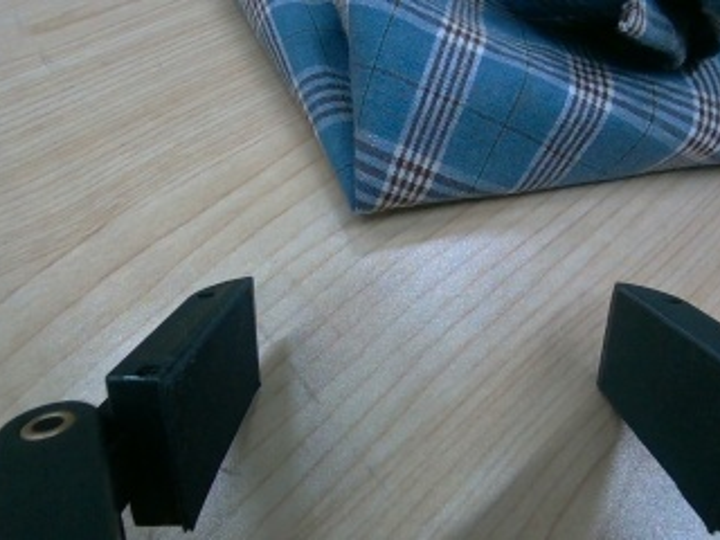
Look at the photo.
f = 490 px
> Quick one: the spot at pixel x=219, y=480 or the spot at pixel x=565, y=151, which is farther out from the camera? Use a full sentence.
Checking the spot at pixel x=565, y=151 against the spot at pixel x=219, y=480, the farther from the camera turns out to be the spot at pixel x=565, y=151.
> Distance of the spot at pixel x=262, y=383 from the lens? Use a full sentence.
Seen from the camera, the spot at pixel x=262, y=383 lies at a depth of 10.6 cm.
> How far off is the spot at pixel x=374, y=113 from whoever took this picture? Use a full sentence.
From the lens, the spot at pixel x=374, y=113 is about 11.4 cm away.
> Depth reading at the spot at pixel x=651, y=255? Use a full sentence.
Measured from the camera, the spot at pixel x=651, y=255 is 11.7 cm away.
> How far is the spot at pixel x=552, y=181 from the spot at pixel x=365, y=147? Use a full sentence.
As the crow flies, the spot at pixel x=552, y=181 to the spot at pixel x=365, y=147 is 5.0 cm.
> What's the range from the camera to the spot at pixel x=365, y=147? Use a full sentence.
The photo places the spot at pixel x=365, y=147 at a depth of 11.6 cm.
